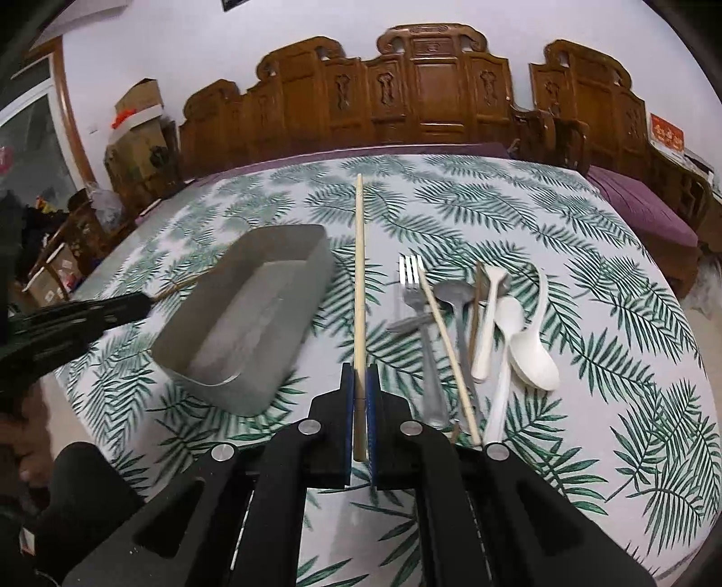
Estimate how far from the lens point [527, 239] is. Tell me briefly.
Approximately 0.315 m.

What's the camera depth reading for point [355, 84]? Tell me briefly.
I'd say 1.052 m.

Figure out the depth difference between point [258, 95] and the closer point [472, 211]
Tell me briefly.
Just about 0.809 m.

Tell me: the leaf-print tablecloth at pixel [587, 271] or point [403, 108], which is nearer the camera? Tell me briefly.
The closer one is the leaf-print tablecloth at pixel [587, 271].

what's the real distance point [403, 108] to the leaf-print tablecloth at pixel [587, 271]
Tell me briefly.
Best guess: 1.194 m.

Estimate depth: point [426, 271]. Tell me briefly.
It's roughly 0.300 m from the lens.

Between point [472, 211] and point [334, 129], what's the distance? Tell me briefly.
About 1.152 m apart.

